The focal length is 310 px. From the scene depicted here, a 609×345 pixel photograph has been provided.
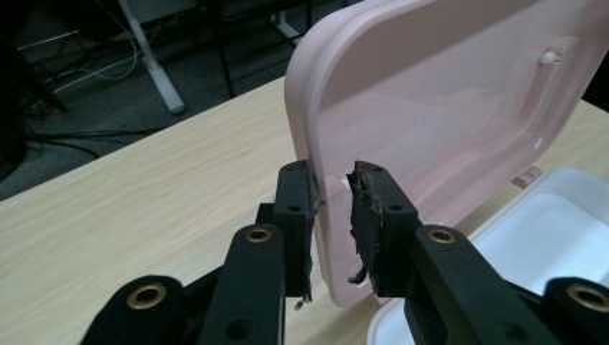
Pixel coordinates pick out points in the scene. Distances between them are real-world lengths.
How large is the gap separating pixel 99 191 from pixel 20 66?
1.175 m

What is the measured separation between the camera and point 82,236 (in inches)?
14.02

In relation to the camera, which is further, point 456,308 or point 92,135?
point 92,135

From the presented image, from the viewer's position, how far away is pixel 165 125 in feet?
4.462

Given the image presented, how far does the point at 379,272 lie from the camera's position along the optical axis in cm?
7.9

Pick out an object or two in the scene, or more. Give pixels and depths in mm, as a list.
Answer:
- lid [431, 108]: 187 mm

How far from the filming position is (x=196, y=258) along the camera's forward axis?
337mm

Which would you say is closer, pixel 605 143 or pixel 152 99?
pixel 605 143

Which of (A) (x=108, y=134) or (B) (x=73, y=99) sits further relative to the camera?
(B) (x=73, y=99)

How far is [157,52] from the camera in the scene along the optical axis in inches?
66.86

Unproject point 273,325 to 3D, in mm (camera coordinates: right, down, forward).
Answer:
(-5, 24, 48)

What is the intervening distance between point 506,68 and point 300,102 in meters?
0.185

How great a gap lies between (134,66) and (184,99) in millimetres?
432

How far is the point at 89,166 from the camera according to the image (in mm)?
420

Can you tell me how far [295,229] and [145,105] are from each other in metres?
1.580

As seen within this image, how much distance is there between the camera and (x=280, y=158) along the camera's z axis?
1.370 feet

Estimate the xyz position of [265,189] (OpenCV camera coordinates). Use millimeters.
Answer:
(-47, 22, 389)

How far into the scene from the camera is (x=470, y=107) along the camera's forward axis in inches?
8.23
